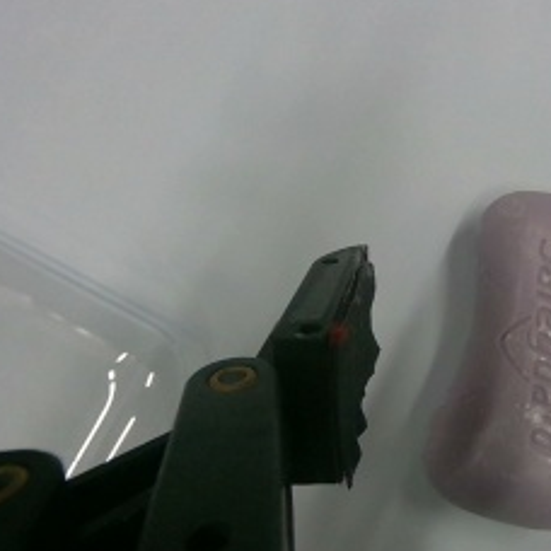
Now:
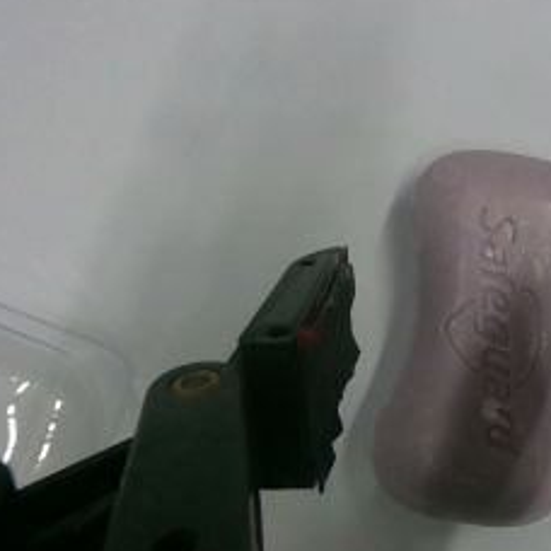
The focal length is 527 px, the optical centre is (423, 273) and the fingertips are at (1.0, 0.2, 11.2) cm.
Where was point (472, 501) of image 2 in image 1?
[514, 500]
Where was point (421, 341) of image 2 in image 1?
[478, 350]
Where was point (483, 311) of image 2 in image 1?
[536, 328]
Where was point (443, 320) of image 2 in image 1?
[499, 333]
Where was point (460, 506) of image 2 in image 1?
[502, 505]
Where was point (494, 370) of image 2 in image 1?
[543, 381]
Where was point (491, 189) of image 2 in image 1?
[550, 224]
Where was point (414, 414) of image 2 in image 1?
[464, 415]
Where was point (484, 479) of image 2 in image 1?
[526, 480]
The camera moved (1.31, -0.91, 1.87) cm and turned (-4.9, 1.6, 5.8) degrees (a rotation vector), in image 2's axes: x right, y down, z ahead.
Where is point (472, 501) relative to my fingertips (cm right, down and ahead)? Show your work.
In image 1: (514, 500)
Lens distortion: small
With the camera's turn undone = (514, 500) rotated by (4.9, -1.6, -5.8) degrees = (516, 438)
Shift in y = 438 - 501 = -63 px
Pixels from centre = 438 - 273 = 165 px
Depth = (focal length * move down - pixels from centre * move ahead) / shift = (527 * (-0.91) - 165 * 1.87) / (-63) = (-479.57 - 308.55) / (-63) = -788.12 / (-63) = 12.5 cm
Right of the camera = (x - centre x) * depth / focal length = (472 - 423) * 12.5 / 527 = 1.2 cm
Down from the camera = (y - centre y) * depth / focal length = (501 - 273) * 12.5 / 527 = 5.4 cm
From the fingertips = (right, down, depth) - fingertips = (1.2, 5.4, 12.5) - (1.0, 0.2, 11.2) = (0.2, 5.2, 1.3) cm
If I closed now, would that point be between the fingertips? no
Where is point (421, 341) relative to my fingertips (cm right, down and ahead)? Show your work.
In image 1: (478, 350)
Lens distortion: small
With the camera's turn undone = (478, 350) rotated by (4.9, -1.6, -5.8) degrees = (468, 299)
Shift in x = 468 - 421 = 47 px
Pixels from centre = 468 - 423 = 45 px
Depth = (focal length * move right - pixels from centre * move ahead) / shift = (527 * 1.31 - 45 * 1.87) / 47 = (690.37 - 84.15) / 47 = 606.22 / 47 = 12.9 cm
Right of the camera = (x - centre x) * depth / focal length = (421 - 423) * 12.9 / 527 = 0.0 cm
Down from the camera = (y - centre y) * depth / focal length = (341 - 273) * 12.9 / 527 = 1.7 cm
From the fingertips = (right, down, depth) - fingertips = (0.0, 1.7, 12.9) - (1.0, 0.2, 11.2) = (-1.0, 1.5, 1.7) cm
If I closed now, would that point be between the fingertips? no
